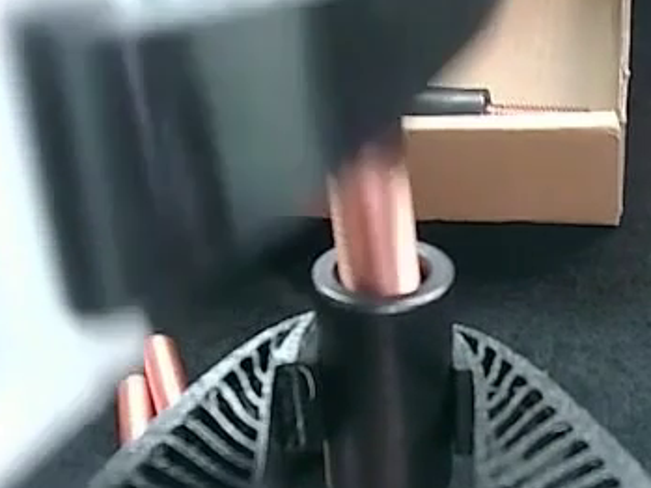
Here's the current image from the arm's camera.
Q: At what distance from the camera does the black sleeve at pixel (381, 401) appear? In m, please. No need to be exact. Use a full sentence.
A: From the lens, the black sleeve at pixel (381, 401) is about 0.11 metres away.
Q: Please report the distance between the lens and the surface at (278, 414). In m, please. No need to be exact. Use a full sentence.
A: The surface at (278, 414) sits 0.11 metres from the camera.
Q: Looking at this photo, is the surface at (396, 446) or the surface at (597, 166) farther from where the picture was taken? Use a full sentence.
A: Measured from the camera, the farther of the surface at (396, 446) and the surface at (597, 166) is the surface at (597, 166).
Q: Need to know if the surface at (280, 345) is further from the camera than the surface at (515, 60). Return a boolean.
A: false
Q: Estimate depth: the surface at (347, 282). In m, please. No need to be exact. Use a full sentence.
A: The photo places the surface at (347, 282) at a depth of 0.11 metres.
Q: Depth of the surface at (532, 151) from the viewer? In m, please. No need to be exact. Use a full sentence.
A: Looking through the camera, the surface at (532, 151) is about 0.21 metres away.
Q: Estimate the true distance between the black sleeve at pixel (381, 401) and the surface at (280, 345). In m, please. No need to be exact. Use a full sentence.
A: The vector from the black sleeve at pixel (381, 401) to the surface at (280, 345) has a length of 0.02 metres.
